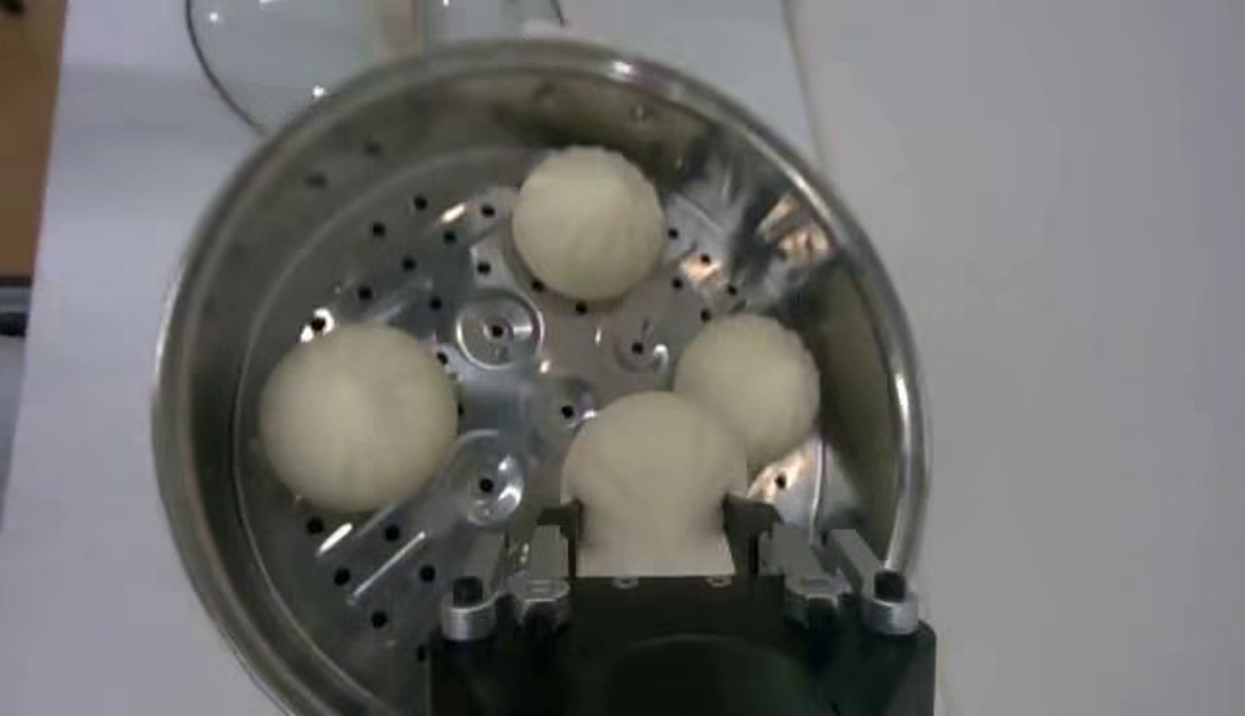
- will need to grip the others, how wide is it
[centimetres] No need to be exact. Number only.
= 7
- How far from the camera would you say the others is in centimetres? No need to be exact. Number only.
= 23
